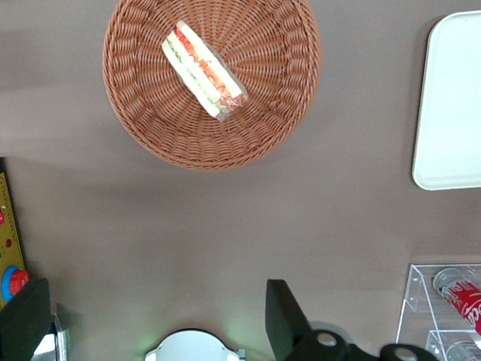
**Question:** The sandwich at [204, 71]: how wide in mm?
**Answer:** 55

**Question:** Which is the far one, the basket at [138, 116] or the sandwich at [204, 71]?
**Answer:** basket

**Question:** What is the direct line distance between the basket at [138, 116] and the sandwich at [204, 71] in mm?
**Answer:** 132

